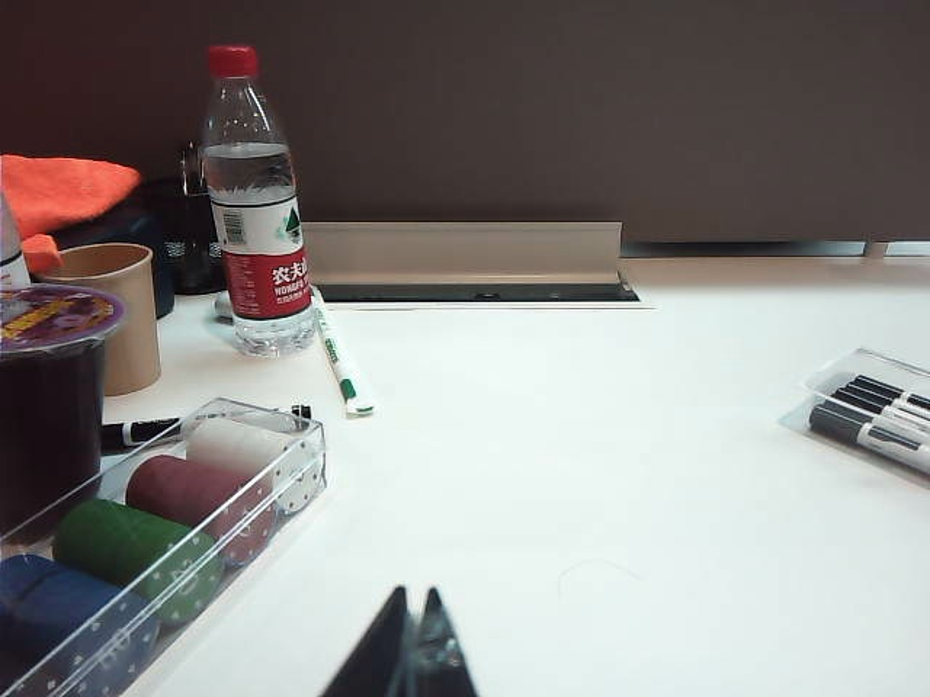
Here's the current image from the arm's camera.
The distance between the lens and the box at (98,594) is 26.2 centimetres.
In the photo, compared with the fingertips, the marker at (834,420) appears higher.
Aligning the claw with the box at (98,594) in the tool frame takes 14.2 centimetres left and 13.2 centimetres down.
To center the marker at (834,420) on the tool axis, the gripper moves 23.8 centimetres right and 16.8 centimetres down.
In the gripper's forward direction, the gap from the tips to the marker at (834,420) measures 29.1 centimetres.
